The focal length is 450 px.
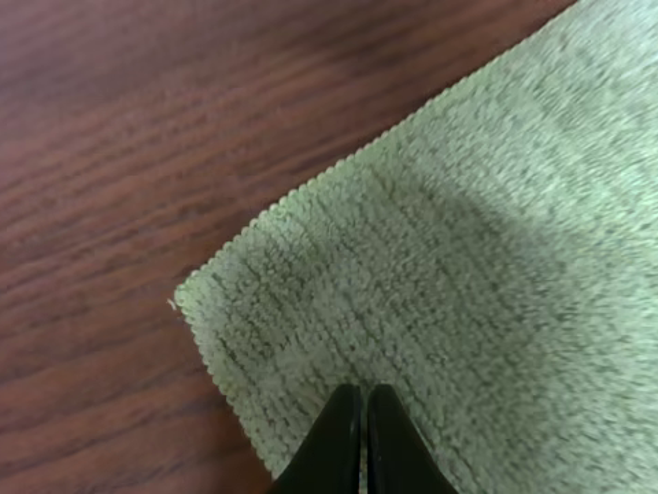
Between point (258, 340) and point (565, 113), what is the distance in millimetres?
93

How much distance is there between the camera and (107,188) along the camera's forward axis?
0.127 m

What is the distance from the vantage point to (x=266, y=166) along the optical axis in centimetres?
12.0

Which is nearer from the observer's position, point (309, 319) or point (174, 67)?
point (309, 319)

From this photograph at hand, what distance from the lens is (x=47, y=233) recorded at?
0.128 metres

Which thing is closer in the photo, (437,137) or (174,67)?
(437,137)

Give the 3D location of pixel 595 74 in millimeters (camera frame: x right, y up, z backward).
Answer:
(66, 43, -105)

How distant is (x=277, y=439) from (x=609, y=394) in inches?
2.96

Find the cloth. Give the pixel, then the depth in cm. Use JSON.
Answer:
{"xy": [536, 247], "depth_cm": 10.1}

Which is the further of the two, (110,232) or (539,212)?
(110,232)

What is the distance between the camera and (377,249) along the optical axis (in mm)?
108

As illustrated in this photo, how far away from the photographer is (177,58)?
0.431ft

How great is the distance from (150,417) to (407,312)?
0.069 metres

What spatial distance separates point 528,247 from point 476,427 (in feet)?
0.140

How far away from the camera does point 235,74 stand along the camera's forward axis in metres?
0.127

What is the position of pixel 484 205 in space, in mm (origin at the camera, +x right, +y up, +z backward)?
(37, 10, -104)

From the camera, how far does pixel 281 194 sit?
117 millimetres

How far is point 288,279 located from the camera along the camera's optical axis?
11.0 centimetres
